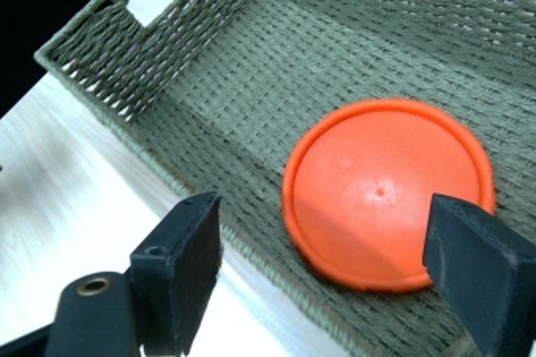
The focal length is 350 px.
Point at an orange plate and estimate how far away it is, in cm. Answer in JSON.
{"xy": [388, 154], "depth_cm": 26.2}
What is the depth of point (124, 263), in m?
0.327
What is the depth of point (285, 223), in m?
0.264
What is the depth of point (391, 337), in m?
0.229
